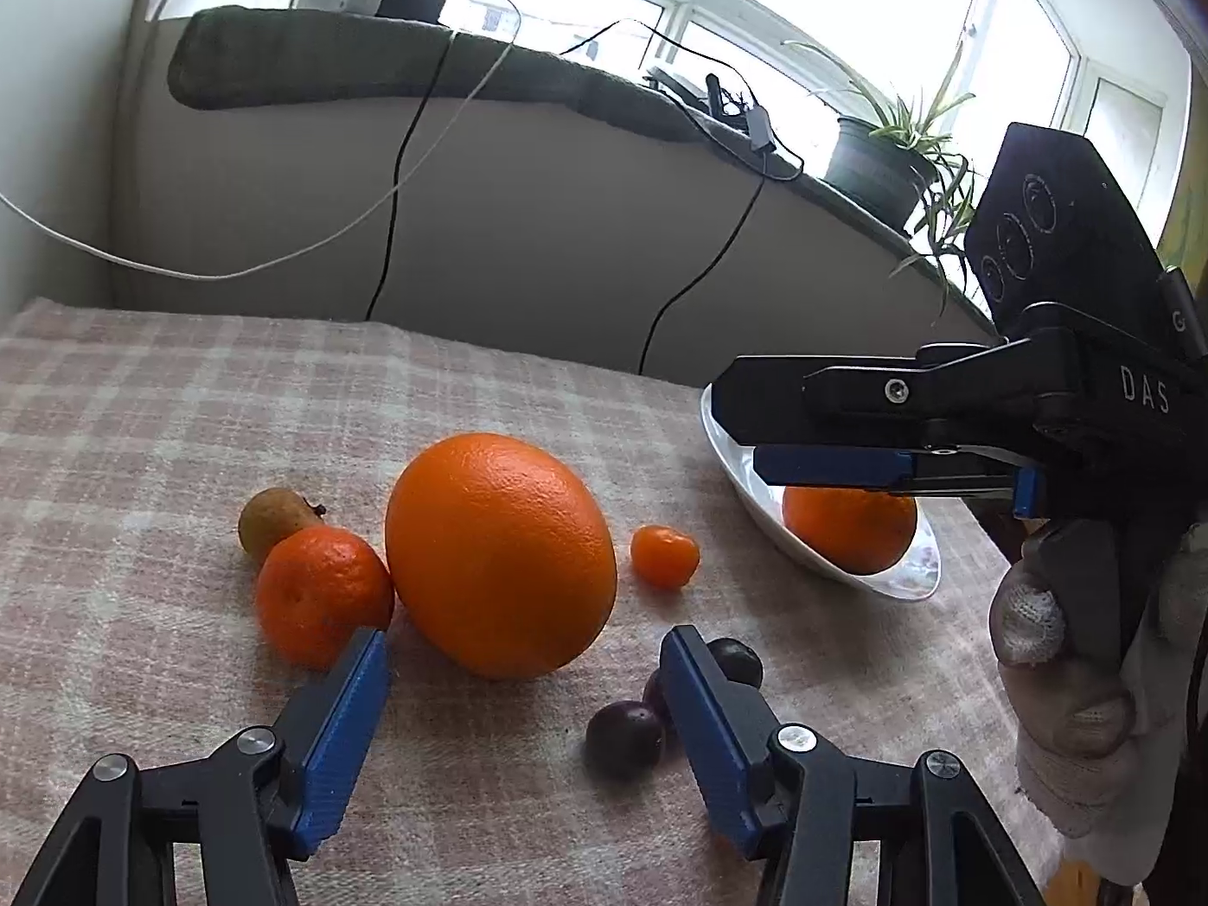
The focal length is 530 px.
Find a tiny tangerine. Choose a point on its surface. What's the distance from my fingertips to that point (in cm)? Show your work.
Where the fingertips would meet: pixel (525, 637), depth ≈ 13.1 cm
Tiny tangerine: pixel (663, 557), depth ≈ 20.3 cm
Forward = object depth − fingertip depth = 20.3 − 13.1 = 7.2 cm
Right of the fingertips ≈ 5.4 cm
Down from the fingertips ≈ -1.2 cm
Total distance = √(forward² + right² + down²) = √(7.2² + 5.4² + (-1.2)²) = 9.1 cm
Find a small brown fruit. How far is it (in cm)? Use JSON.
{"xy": [276, 518], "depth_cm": 15.2}
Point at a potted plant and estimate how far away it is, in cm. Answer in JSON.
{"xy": [884, 166], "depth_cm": 42.3}
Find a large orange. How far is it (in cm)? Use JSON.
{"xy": [501, 552], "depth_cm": 12.9}
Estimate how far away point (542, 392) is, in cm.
29.5
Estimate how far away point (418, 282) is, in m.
0.39
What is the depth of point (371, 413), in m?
0.23
